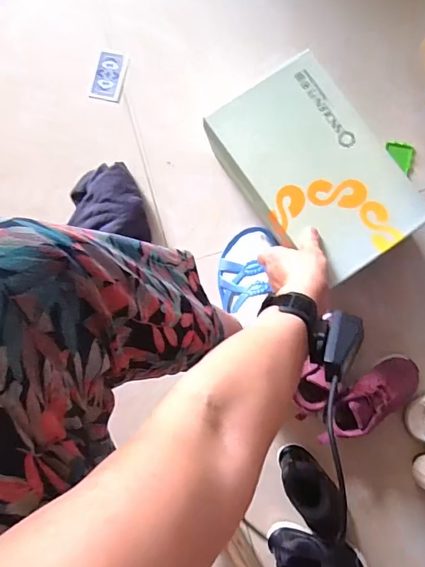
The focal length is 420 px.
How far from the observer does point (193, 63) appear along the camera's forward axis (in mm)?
742

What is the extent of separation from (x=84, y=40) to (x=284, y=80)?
39.1 cm

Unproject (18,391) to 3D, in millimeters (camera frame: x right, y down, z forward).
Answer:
(-124, 69, 270)

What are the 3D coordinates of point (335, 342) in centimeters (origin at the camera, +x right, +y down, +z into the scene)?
(11.9, 5.7, 40.6)

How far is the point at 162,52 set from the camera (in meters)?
0.75

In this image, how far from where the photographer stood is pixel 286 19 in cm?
76.7

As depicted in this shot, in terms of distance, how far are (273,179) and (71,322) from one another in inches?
14.87

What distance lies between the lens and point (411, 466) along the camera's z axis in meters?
0.66

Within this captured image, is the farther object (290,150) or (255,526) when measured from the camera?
(255,526)

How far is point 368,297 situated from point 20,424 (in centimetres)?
56.6

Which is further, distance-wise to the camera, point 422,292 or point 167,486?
point 422,292

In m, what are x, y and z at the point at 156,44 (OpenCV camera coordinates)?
(-0.099, -0.423, 0.748)

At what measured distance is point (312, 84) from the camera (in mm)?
598

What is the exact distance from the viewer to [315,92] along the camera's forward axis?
1.956ft

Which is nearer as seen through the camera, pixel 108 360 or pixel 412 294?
pixel 108 360

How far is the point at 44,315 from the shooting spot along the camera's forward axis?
28.0 cm

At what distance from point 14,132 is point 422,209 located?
0.70 meters

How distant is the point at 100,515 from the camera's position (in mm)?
171

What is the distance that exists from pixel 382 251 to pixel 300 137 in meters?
0.19

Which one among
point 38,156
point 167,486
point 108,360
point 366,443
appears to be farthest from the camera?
point 38,156

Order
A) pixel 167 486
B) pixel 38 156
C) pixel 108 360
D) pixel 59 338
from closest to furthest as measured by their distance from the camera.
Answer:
pixel 167 486 < pixel 59 338 < pixel 108 360 < pixel 38 156

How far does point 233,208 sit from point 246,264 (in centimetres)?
10.4

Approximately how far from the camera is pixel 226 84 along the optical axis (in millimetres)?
732
